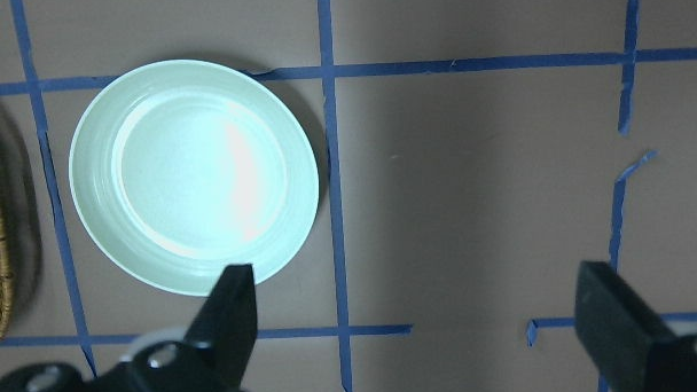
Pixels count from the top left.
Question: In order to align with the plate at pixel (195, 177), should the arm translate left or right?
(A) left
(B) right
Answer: A

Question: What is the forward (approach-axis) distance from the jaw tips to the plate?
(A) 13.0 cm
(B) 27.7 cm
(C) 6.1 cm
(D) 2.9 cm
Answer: B

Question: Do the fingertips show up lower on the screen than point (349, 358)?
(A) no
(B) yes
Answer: A

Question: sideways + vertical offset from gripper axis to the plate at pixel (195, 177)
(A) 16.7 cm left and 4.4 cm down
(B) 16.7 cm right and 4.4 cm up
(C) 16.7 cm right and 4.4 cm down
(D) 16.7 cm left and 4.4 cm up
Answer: A

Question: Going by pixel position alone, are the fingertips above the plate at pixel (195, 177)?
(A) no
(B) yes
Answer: A

